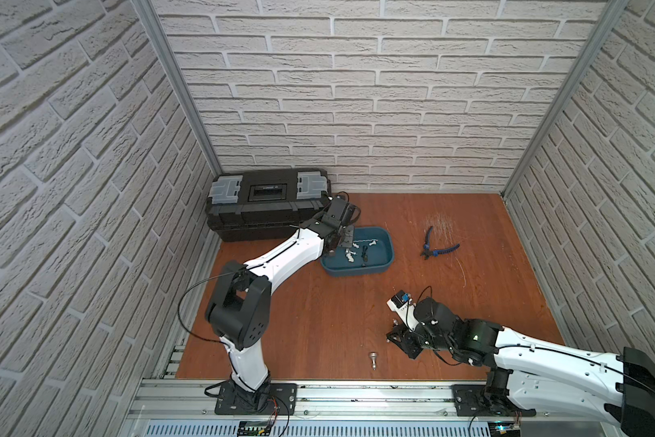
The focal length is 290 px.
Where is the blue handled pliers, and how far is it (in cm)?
(427, 252), 103.2 cm
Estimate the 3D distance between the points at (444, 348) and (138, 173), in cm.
84.8
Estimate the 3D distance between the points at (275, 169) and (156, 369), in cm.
76.7
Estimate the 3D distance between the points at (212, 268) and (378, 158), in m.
0.726
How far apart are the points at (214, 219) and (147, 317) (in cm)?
32.7
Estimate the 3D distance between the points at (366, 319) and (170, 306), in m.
0.601
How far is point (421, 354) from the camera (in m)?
0.696
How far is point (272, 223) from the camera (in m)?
0.980
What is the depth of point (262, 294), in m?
0.467
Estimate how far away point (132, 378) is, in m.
0.744
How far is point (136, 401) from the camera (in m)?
0.761
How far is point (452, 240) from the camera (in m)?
1.079
